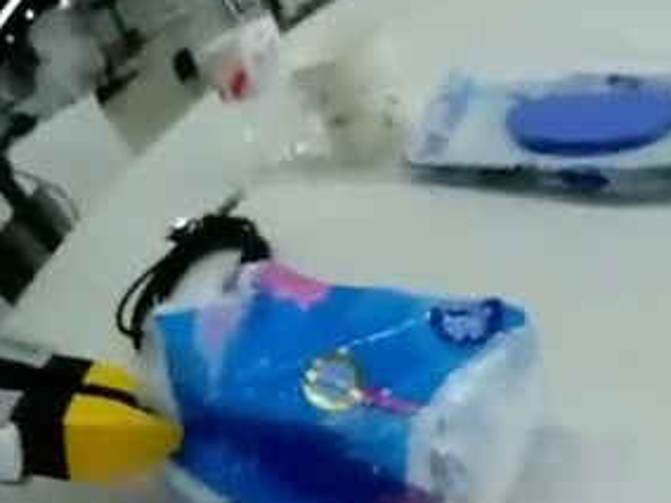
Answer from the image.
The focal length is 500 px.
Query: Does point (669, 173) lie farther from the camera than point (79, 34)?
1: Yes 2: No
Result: 2
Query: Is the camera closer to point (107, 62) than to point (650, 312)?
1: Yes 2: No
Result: 2
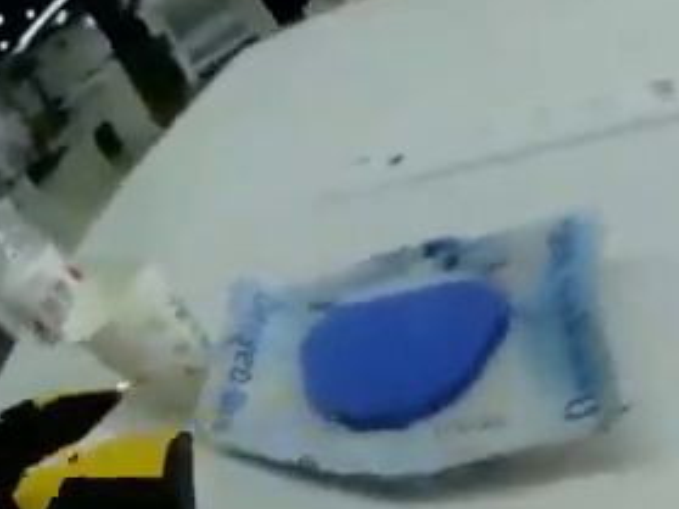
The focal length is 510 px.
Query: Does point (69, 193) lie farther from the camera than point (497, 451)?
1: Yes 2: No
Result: 1
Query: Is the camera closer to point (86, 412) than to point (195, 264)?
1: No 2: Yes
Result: 2
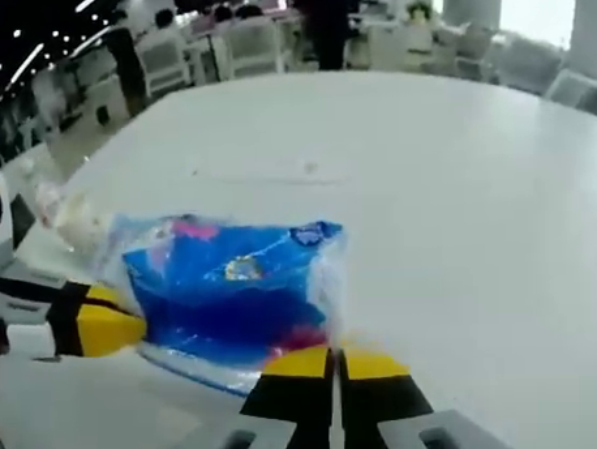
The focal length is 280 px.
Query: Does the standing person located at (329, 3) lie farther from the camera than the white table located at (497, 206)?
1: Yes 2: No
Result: 1
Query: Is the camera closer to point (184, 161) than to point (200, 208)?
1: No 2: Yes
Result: 1
